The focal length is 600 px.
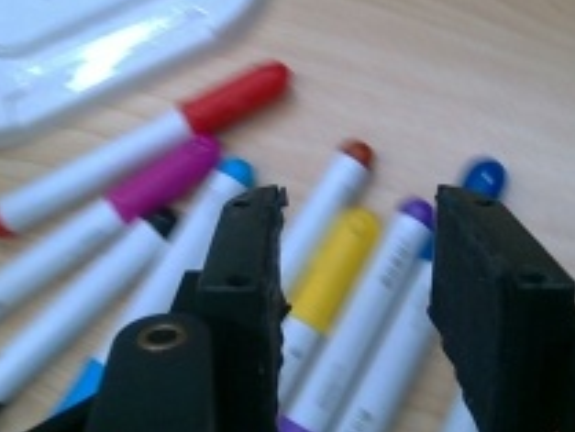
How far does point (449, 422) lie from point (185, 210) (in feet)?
0.41

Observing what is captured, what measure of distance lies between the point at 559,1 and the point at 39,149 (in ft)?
0.77

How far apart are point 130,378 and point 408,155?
7.49 inches

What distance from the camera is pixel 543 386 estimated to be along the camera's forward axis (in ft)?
0.24

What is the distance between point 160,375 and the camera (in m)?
0.07

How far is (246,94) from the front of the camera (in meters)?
0.24

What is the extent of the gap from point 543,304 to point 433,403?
0.15 metres

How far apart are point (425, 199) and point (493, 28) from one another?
0.09m

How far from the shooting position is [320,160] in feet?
0.80

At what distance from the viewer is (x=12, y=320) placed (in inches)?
9.30

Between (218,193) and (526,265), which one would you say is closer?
(526,265)

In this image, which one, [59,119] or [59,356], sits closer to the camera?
[59,356]

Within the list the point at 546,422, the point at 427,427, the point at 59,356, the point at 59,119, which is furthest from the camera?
the point at 59,119

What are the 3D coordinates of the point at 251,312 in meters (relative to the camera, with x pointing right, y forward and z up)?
(-0.004, 0.074, -0.012)

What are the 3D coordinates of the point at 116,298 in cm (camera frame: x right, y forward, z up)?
(-6.4, 23.0, -3.1)

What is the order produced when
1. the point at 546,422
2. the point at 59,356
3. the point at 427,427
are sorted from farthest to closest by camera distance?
1. the point at 59,356
2. the point at 427,427
3. the point at 546,422

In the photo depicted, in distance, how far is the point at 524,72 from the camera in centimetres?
24.3

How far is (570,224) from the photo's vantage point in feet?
0.72

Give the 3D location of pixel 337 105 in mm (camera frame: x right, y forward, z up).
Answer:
(21, 250, 46)

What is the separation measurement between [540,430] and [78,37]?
0.26 metres

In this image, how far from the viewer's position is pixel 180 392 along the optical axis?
0.06m

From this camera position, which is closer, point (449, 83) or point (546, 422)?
point (546, 422)

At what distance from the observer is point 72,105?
0.26 meters
